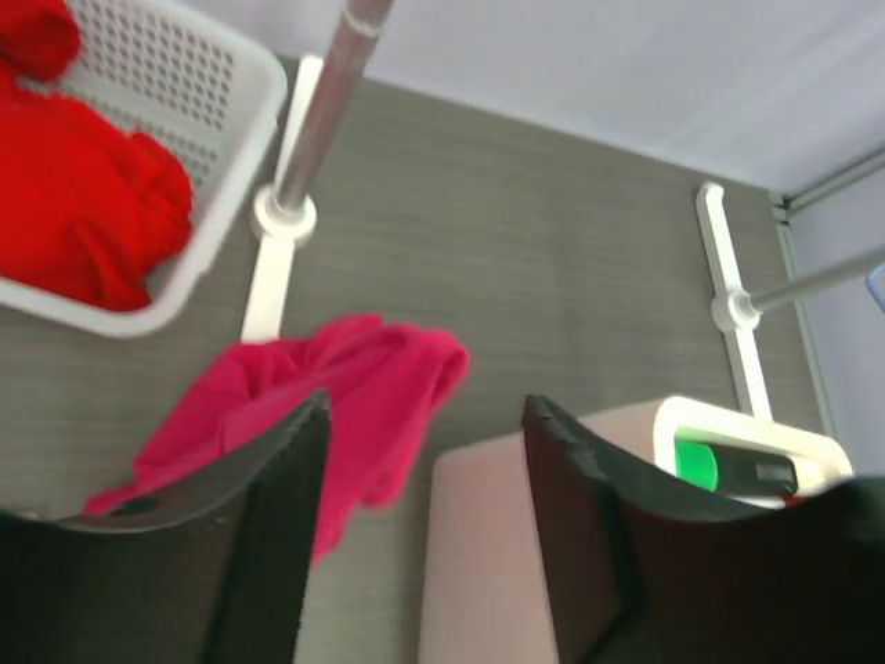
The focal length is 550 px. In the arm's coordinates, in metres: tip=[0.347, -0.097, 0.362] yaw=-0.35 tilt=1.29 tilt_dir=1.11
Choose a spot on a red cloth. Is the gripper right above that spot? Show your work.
Red cloth: pixel (385, 374)
Where the gripper would land: (344, 459)
Gap right in the image ≈ 0.010 m
Gap up in the image ≈ 0.032 m
Image right, in the arm's axes = (cos(yaw), sin(yaw)) = (cos(-0.35), sin(-0.35)) = (0.939, -0.343)
Image up, in the arm's axes = (-sin(yaw), cos(yaw)) = (0.343, 0.939)
Move = gap right × image right + gap up × image up = 0.010 × (0.939, -0.343) + 0.032 × (0.343, 0.939) = (0.020, 0.027) m
Target = tip + move = (0.347, -0.097) + (0.020, 0.027) = (0.367, -0.070) m
Length of the move = √(0.020² + 0.027²) = 0.034 m
Lined up (within 0.02 m)? 0.034 ≥ 0.02, so no
